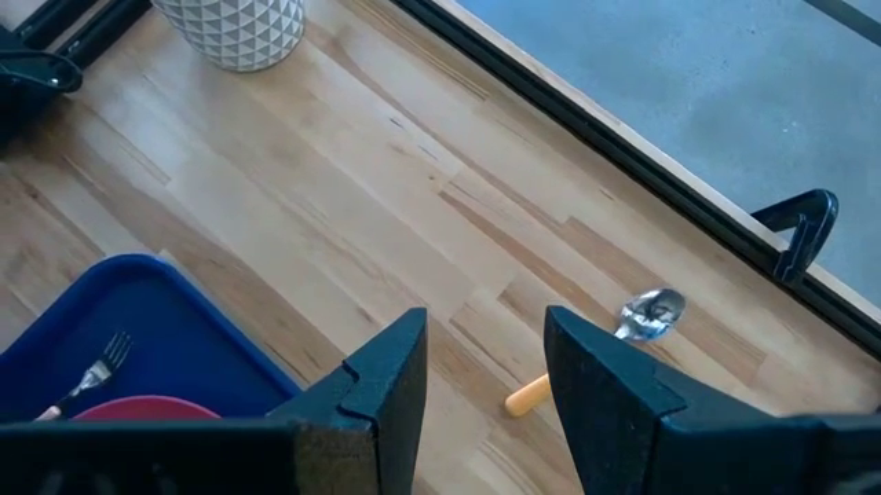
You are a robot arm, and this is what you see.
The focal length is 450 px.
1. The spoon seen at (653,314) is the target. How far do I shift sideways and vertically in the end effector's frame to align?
Right 18.0 cm and down 14.7 cm.
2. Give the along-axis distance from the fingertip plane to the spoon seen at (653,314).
27.2 cm.
